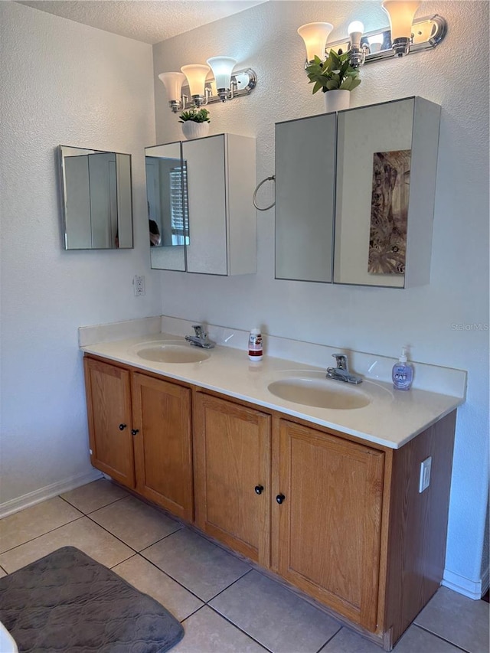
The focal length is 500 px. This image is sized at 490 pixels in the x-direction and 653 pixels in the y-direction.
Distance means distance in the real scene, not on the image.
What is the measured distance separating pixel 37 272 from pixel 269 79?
4.73 feet

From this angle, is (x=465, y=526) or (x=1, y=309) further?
(x=1, y=309)

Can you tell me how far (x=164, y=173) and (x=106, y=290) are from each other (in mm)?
720

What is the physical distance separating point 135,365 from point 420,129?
1.55 meters

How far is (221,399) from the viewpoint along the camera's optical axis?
6.55ft

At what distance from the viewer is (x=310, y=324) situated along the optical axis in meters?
2.29

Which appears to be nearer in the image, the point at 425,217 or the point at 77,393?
the point at 425,217

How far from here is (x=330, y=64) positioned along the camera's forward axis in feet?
6.30

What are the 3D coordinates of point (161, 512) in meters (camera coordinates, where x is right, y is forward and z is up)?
(-0.42, 2.51, -0.93)

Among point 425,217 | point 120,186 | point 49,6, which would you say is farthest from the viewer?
point 120,186

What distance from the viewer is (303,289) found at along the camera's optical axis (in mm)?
2297

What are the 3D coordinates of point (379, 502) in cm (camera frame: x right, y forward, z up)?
(42, 156, -55)

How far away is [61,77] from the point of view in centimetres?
245

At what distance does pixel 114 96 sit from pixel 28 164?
2.07 ft

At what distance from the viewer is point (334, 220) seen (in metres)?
1.96

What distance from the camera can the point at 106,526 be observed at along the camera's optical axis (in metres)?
2.42

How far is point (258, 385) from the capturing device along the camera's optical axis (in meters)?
2.00

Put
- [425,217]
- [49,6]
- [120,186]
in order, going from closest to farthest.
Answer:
[425,217] → [49,6] → [120,186]

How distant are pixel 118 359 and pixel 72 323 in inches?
15.6

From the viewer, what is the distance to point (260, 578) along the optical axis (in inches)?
80.8

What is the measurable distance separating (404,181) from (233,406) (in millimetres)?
1034

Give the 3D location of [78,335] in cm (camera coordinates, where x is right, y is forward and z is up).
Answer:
(-89, 269, -5)

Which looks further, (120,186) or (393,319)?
(120,186)
